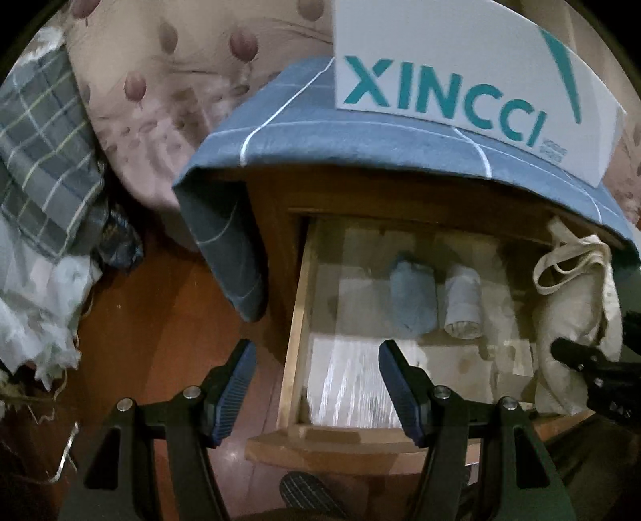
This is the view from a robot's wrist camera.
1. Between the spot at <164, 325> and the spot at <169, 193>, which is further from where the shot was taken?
The spot at <164, 325> is further away.
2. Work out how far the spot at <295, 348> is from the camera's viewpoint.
Its depth is about 21.6 centimeters.
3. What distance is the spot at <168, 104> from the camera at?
35.9 centimeters or so.
